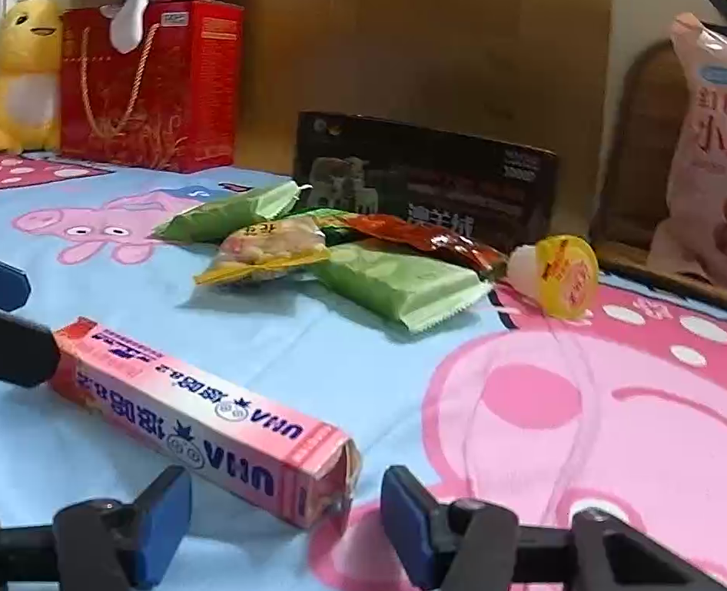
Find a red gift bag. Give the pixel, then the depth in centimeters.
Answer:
[153, 81], 57.5 centimeters

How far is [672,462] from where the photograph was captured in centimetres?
19.3

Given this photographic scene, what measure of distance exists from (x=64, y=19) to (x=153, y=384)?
64.5cm

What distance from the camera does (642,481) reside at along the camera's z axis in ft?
0.595

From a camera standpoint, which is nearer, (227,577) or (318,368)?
(227,577)

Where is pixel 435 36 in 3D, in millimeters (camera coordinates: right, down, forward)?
(81, -270, 554)

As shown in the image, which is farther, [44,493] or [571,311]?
[571,311]

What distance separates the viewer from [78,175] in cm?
53.7

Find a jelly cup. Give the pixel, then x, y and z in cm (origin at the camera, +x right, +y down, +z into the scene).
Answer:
[560,265], at (11.1, -1.8, 30.8)

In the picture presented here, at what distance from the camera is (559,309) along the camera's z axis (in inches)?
12.23

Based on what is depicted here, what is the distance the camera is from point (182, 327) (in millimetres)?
245

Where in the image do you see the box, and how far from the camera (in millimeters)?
(207, 419), 155 millimeters

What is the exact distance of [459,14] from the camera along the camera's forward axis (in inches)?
21.03

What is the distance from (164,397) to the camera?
0.161m

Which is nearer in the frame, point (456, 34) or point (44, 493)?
point (44, 493)

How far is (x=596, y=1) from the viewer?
1.533ft

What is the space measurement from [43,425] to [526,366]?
0.646 feet

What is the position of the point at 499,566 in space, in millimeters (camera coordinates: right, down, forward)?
(21, 38, 74)

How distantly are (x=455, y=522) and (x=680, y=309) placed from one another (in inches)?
13.64

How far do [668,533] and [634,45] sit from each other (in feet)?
1.650
